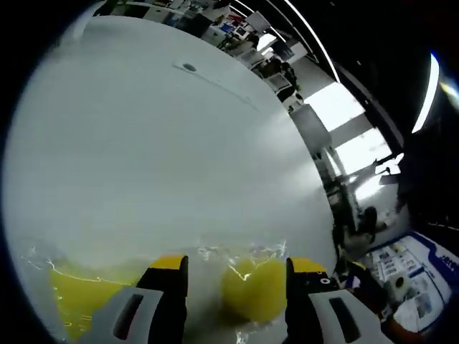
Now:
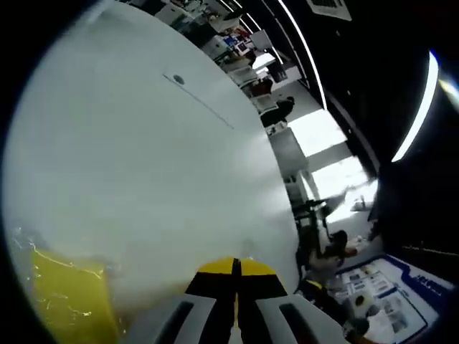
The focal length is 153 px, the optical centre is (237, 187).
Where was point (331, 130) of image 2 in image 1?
[348, 102]
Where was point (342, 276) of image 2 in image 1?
[372, 255]
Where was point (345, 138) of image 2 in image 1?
[363, 110]
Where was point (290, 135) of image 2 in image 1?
[310, 111]
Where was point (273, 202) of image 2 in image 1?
[305, 182]
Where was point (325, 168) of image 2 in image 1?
[348, 142]
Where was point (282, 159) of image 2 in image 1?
[306, 137]
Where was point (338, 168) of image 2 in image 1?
[361, 142]
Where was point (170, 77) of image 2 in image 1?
[180, 66]
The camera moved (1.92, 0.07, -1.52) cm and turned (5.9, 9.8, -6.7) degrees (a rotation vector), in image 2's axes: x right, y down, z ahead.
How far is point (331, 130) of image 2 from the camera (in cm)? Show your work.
Same point in image 1: (348, 102)
Lens distortion: too large to triangulate
Depth by eye ≈ 424.4 cm
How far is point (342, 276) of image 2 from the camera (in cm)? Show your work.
Same point in image 1: (372, 255)
Lens distortion: too large to triangulate
Depth by eye ≈ 252.0 cm
